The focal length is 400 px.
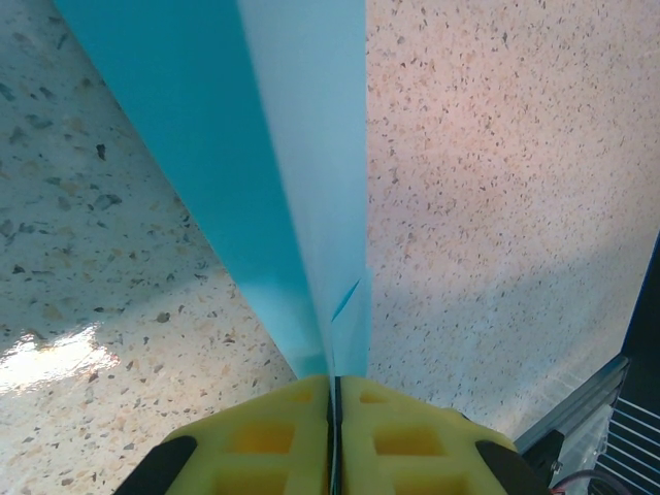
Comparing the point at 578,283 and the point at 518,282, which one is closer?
the point at 518,282

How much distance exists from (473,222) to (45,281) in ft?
0.592

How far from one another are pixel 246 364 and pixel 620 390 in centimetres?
60.7

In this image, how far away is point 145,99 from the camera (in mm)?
95

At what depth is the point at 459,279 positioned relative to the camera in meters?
0.211

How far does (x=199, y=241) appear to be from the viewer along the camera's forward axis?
0.116 m

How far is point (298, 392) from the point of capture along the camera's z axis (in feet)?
0.260

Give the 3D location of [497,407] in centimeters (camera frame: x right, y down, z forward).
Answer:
(12.4, 11.9, 29.5)

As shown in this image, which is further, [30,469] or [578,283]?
[578,283]

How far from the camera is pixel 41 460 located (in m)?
0.106

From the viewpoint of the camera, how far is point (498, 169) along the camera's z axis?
206 mm

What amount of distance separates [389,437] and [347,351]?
3.67 inches

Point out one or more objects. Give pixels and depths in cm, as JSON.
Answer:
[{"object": "ribbed metal rail", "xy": [578, 413], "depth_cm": 44.8}, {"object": "folded light-blue paper", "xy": [309, 156], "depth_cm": 12.7}]

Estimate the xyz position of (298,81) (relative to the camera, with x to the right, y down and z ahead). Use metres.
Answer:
(-0.009, -0.048, 0.117)

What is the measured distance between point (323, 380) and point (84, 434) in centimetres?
7.6

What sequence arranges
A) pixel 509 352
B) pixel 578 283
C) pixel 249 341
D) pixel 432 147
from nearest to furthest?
1. pixel 249 341
2. pixel 432 147
3. pixel 509 352
4. pixel 578 283

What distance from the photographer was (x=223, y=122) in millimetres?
106

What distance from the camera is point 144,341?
0.114 metres
